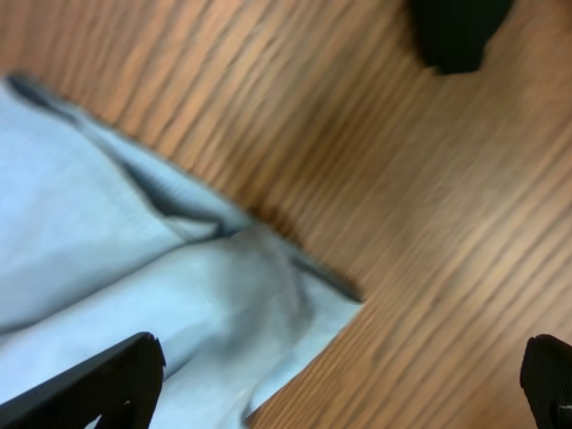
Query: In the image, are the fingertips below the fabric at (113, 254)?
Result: yes
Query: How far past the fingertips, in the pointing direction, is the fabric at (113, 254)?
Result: 8.4 centimetres
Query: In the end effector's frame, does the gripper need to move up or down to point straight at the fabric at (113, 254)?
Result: down
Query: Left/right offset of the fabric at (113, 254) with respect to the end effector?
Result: 10.8 centimetres left
